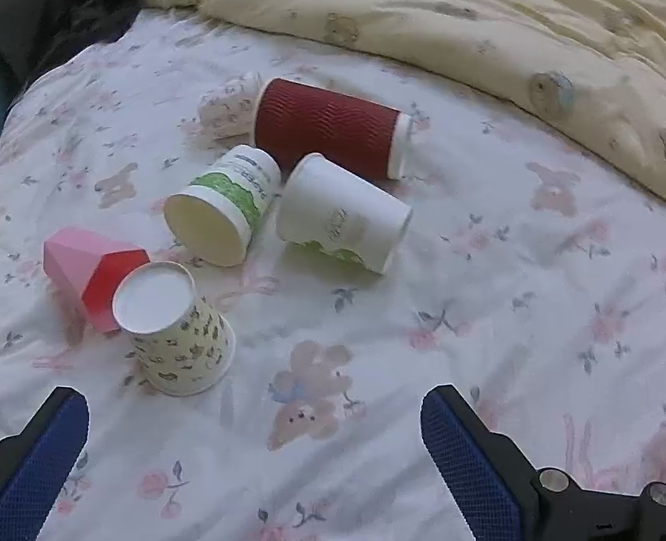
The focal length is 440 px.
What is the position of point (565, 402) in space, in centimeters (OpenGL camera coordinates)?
(14.1, -7.6, -22.4)

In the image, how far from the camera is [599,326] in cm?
25.0

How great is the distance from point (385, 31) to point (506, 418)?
0.431 metres

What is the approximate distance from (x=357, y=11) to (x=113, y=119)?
0.344m

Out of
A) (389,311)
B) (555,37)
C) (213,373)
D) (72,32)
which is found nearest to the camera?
(213,373)

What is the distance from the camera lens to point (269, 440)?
0.771 ft

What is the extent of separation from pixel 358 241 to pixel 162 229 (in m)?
0.183

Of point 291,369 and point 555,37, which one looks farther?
point 555,37

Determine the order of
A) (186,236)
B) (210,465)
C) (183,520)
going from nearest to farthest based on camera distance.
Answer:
(183,520) → (210,465) → (186,236)

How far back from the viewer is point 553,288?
0.278 meters

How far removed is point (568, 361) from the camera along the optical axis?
0.241m

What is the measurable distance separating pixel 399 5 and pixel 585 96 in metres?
0.254

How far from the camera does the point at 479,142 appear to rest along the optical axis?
1.229 ft

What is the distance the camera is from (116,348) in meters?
0.287

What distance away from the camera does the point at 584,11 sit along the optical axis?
1.466 feet

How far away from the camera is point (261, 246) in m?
0.333

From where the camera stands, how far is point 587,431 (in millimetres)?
207

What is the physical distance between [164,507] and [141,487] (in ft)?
0.071

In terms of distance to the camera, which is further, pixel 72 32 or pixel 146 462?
pixel 72 32

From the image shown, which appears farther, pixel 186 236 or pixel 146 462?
pixel 186 236

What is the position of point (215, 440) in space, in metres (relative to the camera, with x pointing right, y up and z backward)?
(-0.068, -0.102, -0.240)

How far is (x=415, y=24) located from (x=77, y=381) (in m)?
0.489

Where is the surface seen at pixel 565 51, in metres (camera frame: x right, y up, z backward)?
(0.259, 0.226, -0.373)
